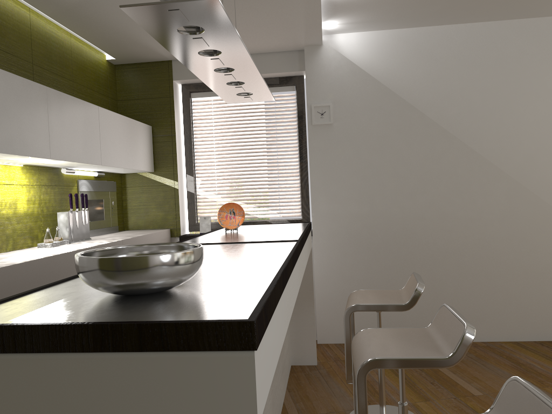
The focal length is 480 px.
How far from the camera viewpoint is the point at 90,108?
335cm

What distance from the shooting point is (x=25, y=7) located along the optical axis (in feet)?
10.5

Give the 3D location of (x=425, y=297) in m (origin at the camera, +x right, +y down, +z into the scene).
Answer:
(1.31, 0.79, 4.20)

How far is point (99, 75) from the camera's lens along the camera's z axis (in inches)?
167

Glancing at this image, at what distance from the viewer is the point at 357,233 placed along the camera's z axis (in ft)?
13.9

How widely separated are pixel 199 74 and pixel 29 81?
101 cm

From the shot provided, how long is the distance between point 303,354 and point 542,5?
3340mm

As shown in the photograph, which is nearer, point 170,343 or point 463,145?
point 170,343

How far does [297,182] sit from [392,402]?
2.21 meters

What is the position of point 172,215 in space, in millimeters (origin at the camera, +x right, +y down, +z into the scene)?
(-985, 84, 4539)

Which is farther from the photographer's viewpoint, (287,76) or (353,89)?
(287,76)

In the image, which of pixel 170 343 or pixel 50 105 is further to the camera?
pixel 50 105

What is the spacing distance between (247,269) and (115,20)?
8.89ft

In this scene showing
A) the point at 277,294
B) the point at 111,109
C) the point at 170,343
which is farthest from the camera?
the point at 111,109

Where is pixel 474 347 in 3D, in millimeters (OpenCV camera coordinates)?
(1672, 1182, 4025)

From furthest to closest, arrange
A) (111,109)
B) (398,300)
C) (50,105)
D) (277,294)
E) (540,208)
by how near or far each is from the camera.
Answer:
(111,109) > (540,208) > (50,105) > (398,300) > (277,294)

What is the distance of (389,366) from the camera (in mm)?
1749

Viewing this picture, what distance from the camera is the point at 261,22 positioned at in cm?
361

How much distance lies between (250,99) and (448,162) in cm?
198

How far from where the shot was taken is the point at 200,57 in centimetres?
214

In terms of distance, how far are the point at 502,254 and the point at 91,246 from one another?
3.31m

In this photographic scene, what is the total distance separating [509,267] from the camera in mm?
4116

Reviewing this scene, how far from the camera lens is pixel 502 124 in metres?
4.09
